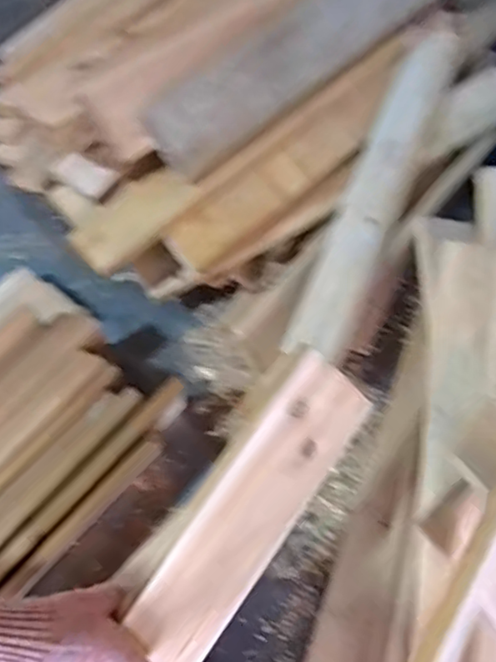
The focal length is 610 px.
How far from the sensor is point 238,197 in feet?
2.161

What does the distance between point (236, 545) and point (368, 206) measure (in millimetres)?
403

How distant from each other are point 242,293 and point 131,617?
1.319ft

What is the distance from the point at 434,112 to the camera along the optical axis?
2.415 feet

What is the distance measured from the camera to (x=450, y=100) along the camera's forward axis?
0.748m

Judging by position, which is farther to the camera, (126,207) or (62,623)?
(126,207)

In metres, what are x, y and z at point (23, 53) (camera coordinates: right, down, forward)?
(-0.287, -0.351, 0.802)

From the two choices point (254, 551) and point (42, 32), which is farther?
point (42, 32)

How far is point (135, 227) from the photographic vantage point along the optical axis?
24.28 inches

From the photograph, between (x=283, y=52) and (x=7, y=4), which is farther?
(x=7, y=4)

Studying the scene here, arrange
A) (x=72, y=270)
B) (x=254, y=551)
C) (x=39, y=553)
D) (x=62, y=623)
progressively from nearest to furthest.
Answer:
(x=62, y=623) < (x=254, y=551) < (x=39, y=553) < (x=72, y=270)

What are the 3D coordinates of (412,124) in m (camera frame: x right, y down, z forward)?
(0.181, -0.227, 0.719)

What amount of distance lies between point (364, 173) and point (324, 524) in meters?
0.382

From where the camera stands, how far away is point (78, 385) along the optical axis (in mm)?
583

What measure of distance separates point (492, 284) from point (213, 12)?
1.308 feet

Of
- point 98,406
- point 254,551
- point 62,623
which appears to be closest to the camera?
point 62,623

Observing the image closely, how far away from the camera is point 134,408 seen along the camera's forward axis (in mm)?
581

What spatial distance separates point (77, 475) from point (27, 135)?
0.435 m

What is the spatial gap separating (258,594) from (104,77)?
1.751 feet

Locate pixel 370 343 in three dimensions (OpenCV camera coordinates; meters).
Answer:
(0.140, 0.016, 0.718)

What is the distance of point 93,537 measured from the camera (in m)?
0.613

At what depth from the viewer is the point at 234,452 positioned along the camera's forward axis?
0.435m

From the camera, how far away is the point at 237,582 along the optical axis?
1.504ft
